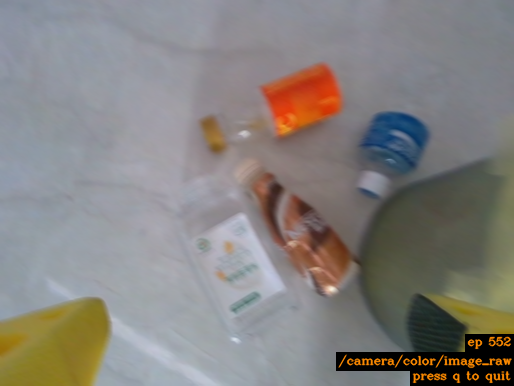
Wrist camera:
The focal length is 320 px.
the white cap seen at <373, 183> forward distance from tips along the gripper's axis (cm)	24.1
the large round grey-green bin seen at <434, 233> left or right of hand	right
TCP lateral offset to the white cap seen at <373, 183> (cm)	12.7 right
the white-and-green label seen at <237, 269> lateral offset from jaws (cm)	1.8 left
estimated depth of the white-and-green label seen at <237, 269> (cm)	30.9
